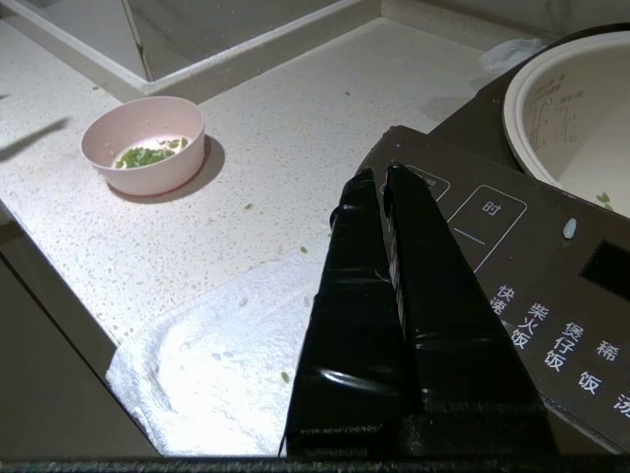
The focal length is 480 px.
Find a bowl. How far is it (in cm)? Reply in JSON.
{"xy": [146, 121], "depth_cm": 51.9}
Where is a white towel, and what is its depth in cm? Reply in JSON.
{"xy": [196, 381], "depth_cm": 32.5}
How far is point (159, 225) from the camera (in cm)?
44.3
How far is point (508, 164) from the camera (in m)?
0.247
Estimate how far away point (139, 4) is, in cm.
49.9
